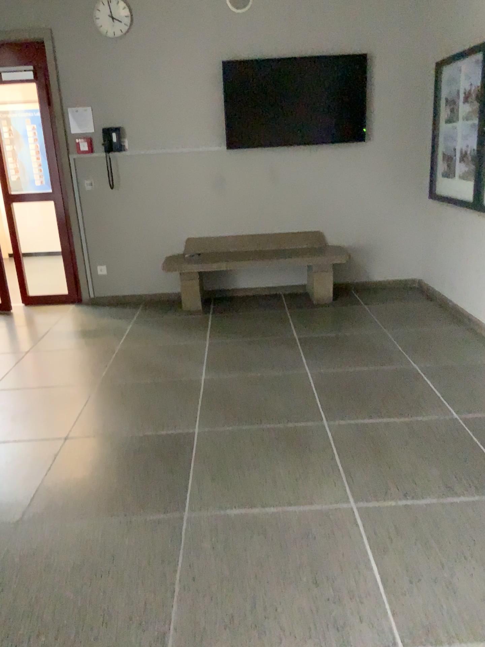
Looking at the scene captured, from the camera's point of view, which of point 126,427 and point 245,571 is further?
point 126,427

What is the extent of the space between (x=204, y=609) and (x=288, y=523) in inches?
19.5

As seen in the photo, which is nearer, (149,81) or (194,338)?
(194,338)

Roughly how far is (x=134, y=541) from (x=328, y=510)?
77 cm

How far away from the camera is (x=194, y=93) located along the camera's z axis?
15.9 feet

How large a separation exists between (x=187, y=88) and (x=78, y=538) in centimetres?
402

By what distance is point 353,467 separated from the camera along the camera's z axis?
8.00 feet

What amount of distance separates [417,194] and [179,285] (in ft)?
7.55

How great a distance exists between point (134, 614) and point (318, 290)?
3.36 meters

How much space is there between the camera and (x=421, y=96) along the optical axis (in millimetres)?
4602

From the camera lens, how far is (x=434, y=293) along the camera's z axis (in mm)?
4777

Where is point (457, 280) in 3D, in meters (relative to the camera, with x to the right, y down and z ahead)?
(1.76, -0.29, 4.39)

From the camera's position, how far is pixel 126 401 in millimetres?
3205

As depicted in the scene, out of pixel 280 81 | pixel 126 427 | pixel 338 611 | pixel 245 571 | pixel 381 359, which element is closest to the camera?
pixel 338 611

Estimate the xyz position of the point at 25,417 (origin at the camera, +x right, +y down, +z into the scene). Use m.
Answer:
(-1.24, 0.58, 3.07)

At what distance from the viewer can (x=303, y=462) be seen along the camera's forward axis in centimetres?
250

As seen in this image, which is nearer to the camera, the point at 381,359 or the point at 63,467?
the point at 63,467

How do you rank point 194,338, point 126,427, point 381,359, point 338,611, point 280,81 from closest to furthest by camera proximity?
point 338,611 < point 126,427 < point 381,359 < point 194,338 < point 280,81

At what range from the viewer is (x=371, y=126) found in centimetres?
494

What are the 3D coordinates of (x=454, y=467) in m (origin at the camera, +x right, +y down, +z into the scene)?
(0.96, 0.68, 2.40)

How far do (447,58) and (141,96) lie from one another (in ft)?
8.59

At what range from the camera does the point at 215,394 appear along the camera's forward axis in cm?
324

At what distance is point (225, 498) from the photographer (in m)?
2.28
